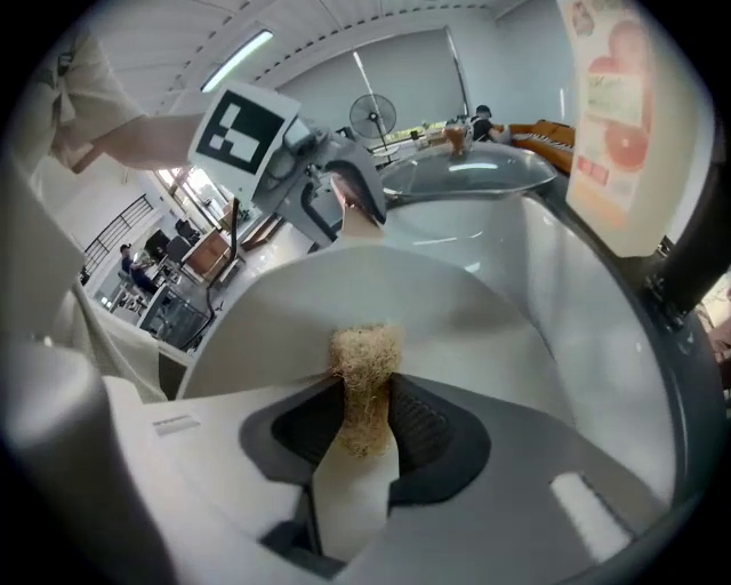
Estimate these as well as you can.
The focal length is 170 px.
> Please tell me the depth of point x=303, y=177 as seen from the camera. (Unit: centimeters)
14.0 centimeters
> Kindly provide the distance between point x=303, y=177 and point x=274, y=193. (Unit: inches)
1.2 inches
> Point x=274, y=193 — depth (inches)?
5.5 inches
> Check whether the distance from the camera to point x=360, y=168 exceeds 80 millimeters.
Yes
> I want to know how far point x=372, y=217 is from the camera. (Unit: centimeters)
19.9 centimeters
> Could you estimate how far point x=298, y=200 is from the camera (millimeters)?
152 millimeters
